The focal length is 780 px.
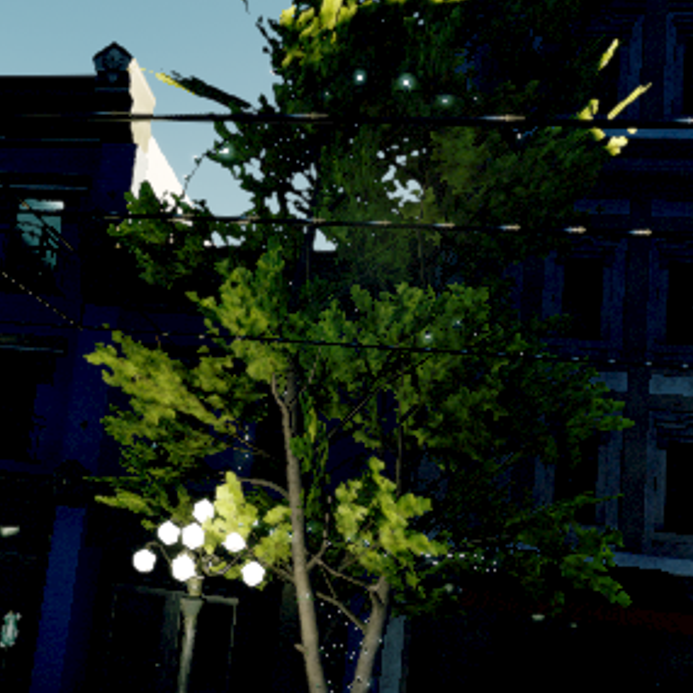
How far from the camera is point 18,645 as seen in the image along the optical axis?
12.1 meters

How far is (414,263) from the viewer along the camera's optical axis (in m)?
12.5

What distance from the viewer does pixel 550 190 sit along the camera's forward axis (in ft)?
31.0

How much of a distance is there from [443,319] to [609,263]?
6.39m

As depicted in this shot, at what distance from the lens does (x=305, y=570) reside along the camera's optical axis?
29.0ft

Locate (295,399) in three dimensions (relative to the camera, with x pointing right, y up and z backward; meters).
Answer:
(-0.60, -0.61, -8.48)

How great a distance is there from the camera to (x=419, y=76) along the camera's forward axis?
8.29m

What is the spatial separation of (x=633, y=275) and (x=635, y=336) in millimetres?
1011

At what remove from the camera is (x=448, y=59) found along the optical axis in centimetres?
872

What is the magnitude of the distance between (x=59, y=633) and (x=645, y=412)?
389 inches

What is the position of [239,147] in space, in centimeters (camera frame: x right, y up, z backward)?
(-146, 254, -1036)

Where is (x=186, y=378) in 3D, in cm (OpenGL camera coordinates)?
(-174, -36, -814)

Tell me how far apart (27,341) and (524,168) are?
8742 millimetres

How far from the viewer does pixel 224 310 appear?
7418 mm

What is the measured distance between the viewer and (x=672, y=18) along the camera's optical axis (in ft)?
47.2

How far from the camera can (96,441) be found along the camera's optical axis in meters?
12.6
